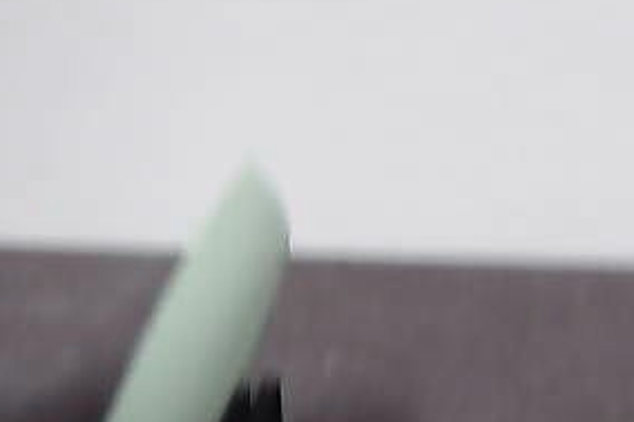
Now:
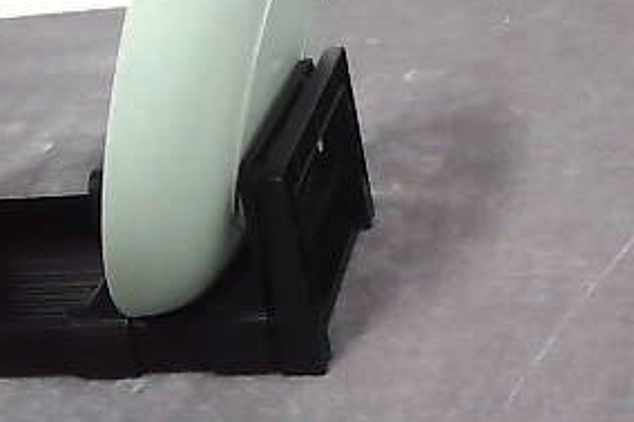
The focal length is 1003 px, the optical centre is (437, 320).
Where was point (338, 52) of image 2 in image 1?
[273, 385]
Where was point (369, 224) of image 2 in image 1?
out of view
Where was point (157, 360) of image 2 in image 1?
out of view
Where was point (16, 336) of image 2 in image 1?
out of view
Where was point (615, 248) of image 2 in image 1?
out of view
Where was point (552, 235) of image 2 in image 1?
out of view
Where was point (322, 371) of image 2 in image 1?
out of view
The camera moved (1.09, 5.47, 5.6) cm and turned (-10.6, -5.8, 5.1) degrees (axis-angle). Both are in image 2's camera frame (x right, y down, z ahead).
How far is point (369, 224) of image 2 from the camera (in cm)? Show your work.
Same point in image 1: out of view, so can't triangulate
Estimated depth ≈ 44.3 cm
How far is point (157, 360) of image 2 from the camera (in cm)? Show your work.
Same point in image 1: out of view, so can't triangulate
Estimated depth ≈ 36.4 cm
